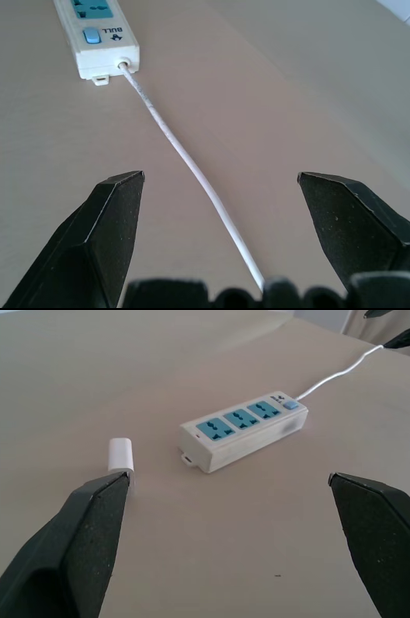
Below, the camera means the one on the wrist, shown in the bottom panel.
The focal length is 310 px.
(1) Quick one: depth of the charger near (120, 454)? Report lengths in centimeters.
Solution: 29.8
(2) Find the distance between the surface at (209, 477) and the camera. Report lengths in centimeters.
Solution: 34.1
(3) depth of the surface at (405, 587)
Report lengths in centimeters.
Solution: 6.8
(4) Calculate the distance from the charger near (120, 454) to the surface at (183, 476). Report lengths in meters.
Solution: 0.073
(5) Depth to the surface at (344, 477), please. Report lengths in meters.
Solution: 0.097
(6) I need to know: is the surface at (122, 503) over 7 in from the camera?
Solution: no
